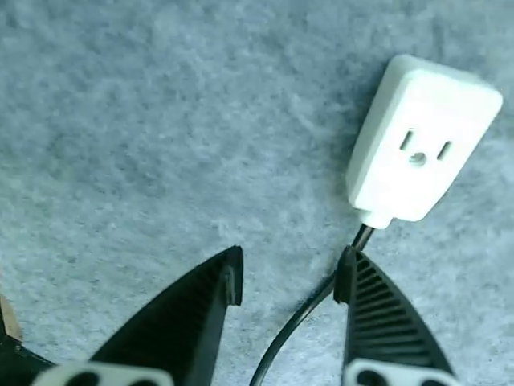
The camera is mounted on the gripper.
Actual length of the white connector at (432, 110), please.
about 5.7cm

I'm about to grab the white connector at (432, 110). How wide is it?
about 3.2cm

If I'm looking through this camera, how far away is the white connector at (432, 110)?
about 10.0cm

